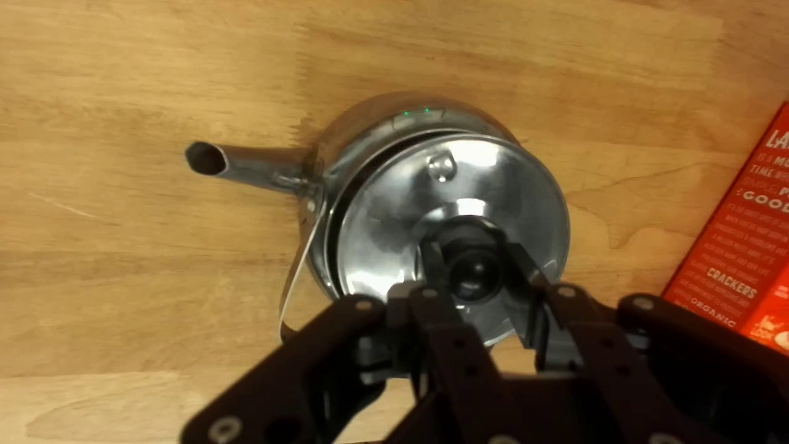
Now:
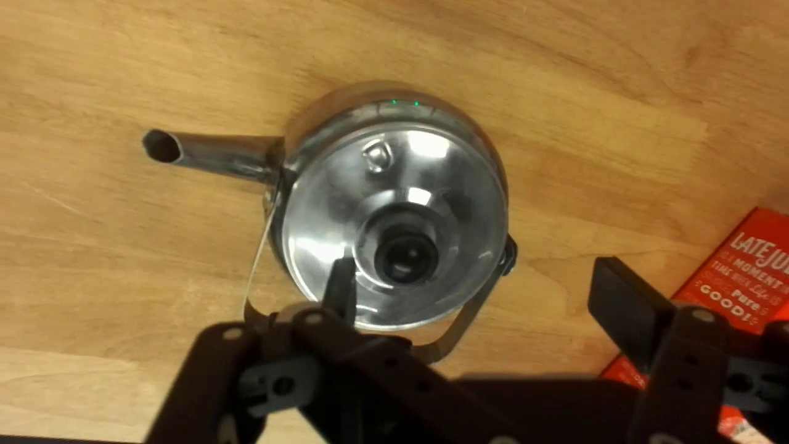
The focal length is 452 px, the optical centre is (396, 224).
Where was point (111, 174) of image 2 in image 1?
[121, 170]
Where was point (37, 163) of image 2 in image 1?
[43, 170]
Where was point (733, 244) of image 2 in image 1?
[769, 144]
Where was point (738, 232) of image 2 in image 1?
[772, 130]
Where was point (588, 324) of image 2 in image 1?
[633, 256]
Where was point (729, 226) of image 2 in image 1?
[760, 127]
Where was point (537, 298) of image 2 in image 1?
[577, 235]
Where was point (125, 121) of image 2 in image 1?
[126, 110]
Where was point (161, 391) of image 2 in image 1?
[208, 397]
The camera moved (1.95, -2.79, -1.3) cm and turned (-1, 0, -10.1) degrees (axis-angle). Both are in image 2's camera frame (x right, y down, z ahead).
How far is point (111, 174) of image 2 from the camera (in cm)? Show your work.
Match in image 1: (121, 170)
Lens distortion: small
Without the rotation = (121, 170) rotated by (1, 0, 10.1) degrees = (135, 114)
Shift in y = 114 − 174 = -60 px
Pixels from centre = 114 − 224 = -110 px
Depth = (focal length × move down − pixels from centre × move ahead) ÷ shift = (452 × (-2.79) − (-110) × (-1.3)) ÷ (-60) = (-1261.08 − 143) ÷ (-60) = -1404.08 ÷ (-60) = 23.4 cm
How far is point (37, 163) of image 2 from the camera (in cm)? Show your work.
Match in image 1: (43, 170)
Lens distortion: small
Without the rotation = (43, 170) rotated by (1, 0, 10.1) degrees = (57, 101)
Shift in y = 101 − 163 = -62 px
Pixels from centre = 101 − 224 = -123 px
Depth = (focal length × move down − pixels from centre × move ahead) ÷ shift = (452 × (-2.79) − (-123) × (-1.3)) ÷ (-62) = (-1261.08 − 159.9) ÷ (-62) = -1420.98 ÷ (-62) = 22.9 cm
